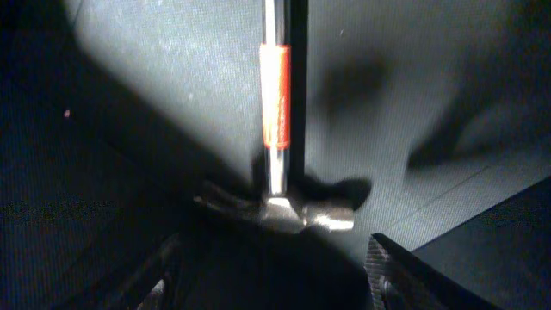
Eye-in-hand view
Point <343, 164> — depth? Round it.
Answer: around 12 cm
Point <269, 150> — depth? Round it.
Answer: around 11 cm
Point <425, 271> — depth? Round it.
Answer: around 7 cm
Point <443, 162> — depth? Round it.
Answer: around 11 cm
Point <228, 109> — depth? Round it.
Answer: around 11 cm
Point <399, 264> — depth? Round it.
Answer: around 7 cm
